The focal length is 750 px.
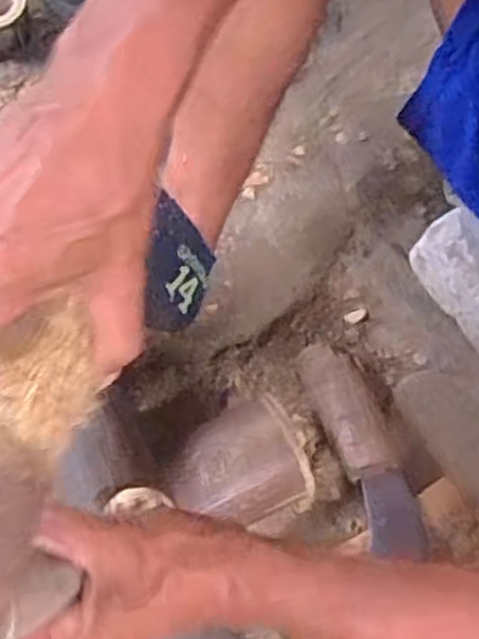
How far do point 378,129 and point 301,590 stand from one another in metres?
0.480

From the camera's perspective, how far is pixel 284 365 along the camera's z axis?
2.139ft

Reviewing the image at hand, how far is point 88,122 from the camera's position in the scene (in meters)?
0.276

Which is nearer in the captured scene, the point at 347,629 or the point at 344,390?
the point at 347,629

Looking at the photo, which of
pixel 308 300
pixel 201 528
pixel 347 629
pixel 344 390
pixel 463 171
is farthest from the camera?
pixel 308 300

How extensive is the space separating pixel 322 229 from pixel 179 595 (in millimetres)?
392

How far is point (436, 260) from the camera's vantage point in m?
0.606

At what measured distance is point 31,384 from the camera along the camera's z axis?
0.982ft

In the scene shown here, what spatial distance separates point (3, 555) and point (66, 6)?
61.2 centimetres

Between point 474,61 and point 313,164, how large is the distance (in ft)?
0.837

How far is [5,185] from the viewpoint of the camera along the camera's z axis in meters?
0.280

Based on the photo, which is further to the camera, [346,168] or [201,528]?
[346,168]

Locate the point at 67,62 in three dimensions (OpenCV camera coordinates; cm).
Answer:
(-6.7, -10.0, 27.9)

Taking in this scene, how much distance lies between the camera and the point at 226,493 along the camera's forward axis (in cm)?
54.7

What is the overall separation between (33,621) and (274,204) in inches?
17.08

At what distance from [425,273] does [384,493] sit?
17.9cm

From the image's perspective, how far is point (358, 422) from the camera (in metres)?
0.587

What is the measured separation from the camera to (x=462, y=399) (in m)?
0.638

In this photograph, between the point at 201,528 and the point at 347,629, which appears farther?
the point at 201,528

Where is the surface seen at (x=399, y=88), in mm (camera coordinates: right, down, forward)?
(150, -222, 730)

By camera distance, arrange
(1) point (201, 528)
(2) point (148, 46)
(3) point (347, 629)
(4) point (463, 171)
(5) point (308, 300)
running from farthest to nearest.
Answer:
(5) point (308, 300)
(4) point (463, 171)
(1) point (201, 528)
(3) point (347, 629)
(2) point (148, 46)

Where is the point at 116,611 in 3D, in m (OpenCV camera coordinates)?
(-0.061, 0.141, 0.369)

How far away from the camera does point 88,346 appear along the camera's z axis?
319mm
